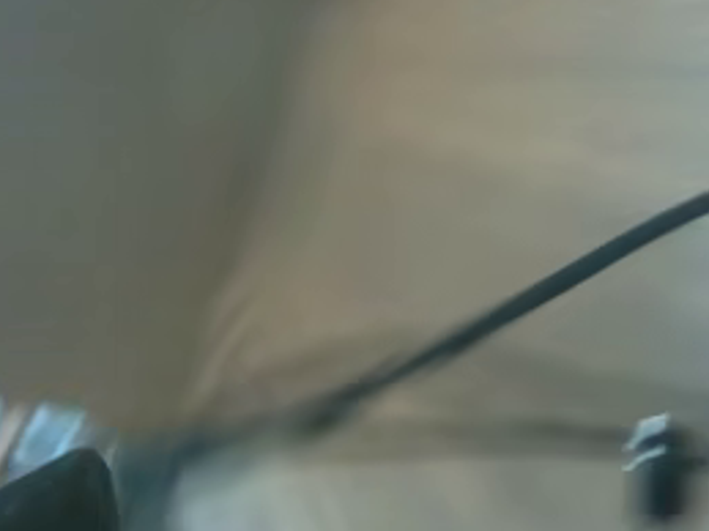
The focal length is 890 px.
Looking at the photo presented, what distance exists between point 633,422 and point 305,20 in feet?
2.517

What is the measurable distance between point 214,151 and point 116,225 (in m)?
0.124

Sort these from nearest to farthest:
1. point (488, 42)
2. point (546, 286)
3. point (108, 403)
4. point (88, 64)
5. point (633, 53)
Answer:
point (633, 53) < point (546, 286) < point (488, 42) < point (88, 64) < point (108, 403)

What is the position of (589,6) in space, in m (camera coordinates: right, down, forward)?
(0.108, -0.119, 0.390)

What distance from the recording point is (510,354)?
0.385 meters

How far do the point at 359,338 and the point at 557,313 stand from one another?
223 millimetres

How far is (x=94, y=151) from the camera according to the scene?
37.94 inches

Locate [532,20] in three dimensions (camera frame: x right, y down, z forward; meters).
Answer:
(0.092, -0.126, 0.443)

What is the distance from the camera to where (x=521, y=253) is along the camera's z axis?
0.398m

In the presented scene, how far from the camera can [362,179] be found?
64.5 centimetres

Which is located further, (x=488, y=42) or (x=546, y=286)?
(x=488, y=42)

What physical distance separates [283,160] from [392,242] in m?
0.365

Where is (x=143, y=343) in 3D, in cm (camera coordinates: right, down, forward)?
(-21.7, 8.0, 101.9)

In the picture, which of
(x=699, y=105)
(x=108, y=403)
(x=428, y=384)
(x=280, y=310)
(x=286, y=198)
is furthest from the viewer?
(x=108, y=403)

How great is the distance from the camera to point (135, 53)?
0.952 metres

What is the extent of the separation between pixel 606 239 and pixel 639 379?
6.2 cm

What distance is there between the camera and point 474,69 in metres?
0.499

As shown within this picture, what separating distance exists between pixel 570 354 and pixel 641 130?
0.092 m

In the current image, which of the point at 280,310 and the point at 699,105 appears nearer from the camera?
the point at 699,105

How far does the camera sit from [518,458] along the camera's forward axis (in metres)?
0.361

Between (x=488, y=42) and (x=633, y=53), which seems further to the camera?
(x=488, y=42)

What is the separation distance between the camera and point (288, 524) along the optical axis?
60.5cm

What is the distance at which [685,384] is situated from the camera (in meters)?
0.275
